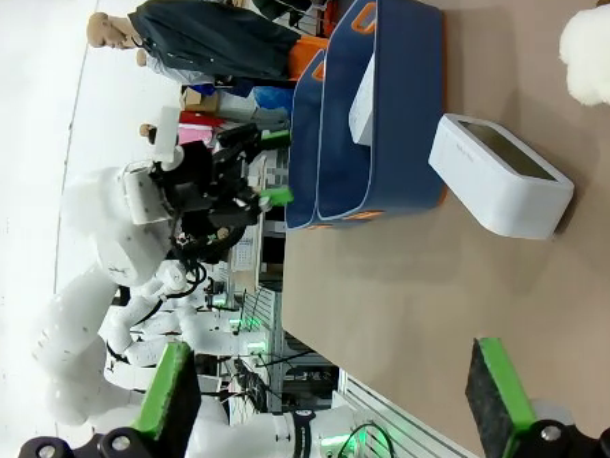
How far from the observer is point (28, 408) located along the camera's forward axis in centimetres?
397.8

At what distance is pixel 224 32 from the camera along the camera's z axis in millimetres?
2202

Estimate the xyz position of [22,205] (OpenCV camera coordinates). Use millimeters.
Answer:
(-2559, -196, 3988)

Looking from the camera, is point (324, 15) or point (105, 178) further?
point (324, 15)

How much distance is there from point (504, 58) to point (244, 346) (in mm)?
2057

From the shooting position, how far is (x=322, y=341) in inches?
37.08

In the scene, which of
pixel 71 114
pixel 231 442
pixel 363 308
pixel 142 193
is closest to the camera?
pixel 142 193

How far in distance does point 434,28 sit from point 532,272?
1.055 ft

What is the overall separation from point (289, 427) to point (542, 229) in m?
0.865

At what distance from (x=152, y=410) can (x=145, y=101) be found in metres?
4.622

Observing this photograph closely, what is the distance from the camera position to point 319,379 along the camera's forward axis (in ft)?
8.635

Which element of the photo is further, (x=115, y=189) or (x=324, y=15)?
(x=324, y=15)

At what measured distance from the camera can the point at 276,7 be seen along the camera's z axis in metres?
3.525

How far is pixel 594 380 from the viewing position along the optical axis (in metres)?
0.300

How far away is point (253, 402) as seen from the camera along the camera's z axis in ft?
7.758

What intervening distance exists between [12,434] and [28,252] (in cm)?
179.2

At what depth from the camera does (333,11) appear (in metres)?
3.684

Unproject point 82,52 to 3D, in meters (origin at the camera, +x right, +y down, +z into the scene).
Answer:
(-2.101, -1.643, 4.139)

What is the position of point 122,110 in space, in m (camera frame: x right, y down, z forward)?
(-1.689, -1.088, 4.274)

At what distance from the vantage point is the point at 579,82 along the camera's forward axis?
0.983 ft

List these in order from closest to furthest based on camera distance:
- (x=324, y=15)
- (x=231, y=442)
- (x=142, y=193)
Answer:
1. (x=142, y=193)
2. (x=231, y=442)
3. (x=324, y=15)

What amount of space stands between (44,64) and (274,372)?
11.977 feet

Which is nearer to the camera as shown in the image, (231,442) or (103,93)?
(231,442)
